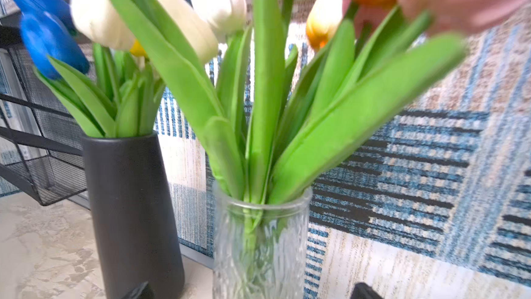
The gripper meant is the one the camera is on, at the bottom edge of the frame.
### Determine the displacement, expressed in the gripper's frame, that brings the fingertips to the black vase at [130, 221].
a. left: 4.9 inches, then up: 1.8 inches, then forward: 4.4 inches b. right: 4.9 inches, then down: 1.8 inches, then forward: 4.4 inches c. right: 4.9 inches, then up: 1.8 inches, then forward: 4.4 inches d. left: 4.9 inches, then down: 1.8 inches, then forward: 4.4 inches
d.

